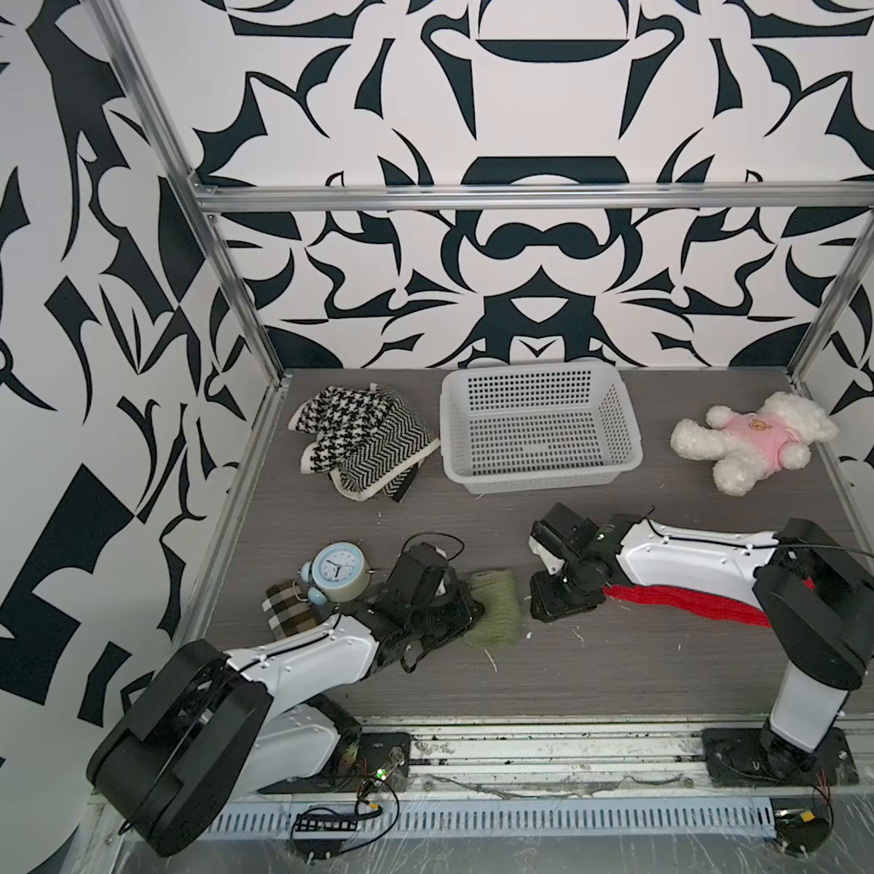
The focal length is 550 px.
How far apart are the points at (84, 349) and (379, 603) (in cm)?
50.8
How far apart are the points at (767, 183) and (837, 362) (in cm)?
40.7
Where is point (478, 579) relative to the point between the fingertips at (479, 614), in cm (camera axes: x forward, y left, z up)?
-1.9, 0.0, 6.1
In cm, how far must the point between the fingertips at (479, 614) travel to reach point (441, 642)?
10.0
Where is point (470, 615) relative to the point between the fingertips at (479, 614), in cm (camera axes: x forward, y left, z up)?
-10.5, 0.6, 3.4
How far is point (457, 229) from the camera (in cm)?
100.8
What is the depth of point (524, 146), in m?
0.887
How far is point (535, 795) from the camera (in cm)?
72.9
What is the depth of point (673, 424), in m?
1.021
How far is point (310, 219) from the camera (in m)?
0.985
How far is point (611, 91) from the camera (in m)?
0.825
